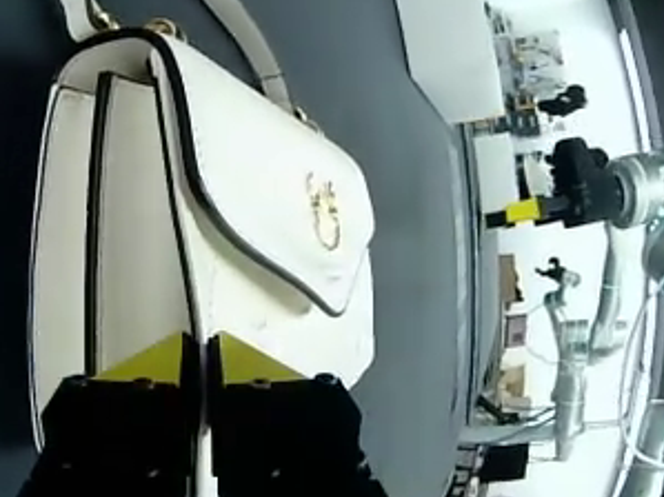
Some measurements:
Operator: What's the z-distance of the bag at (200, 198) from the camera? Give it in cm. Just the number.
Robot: 11.6
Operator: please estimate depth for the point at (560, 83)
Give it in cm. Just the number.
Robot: 530.7
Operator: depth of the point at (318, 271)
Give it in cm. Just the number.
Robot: 16.7
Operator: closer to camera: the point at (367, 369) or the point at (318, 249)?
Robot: point at (318, 249)
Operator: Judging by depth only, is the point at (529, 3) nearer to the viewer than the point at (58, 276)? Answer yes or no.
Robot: No
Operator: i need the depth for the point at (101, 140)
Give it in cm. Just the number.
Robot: 11.5
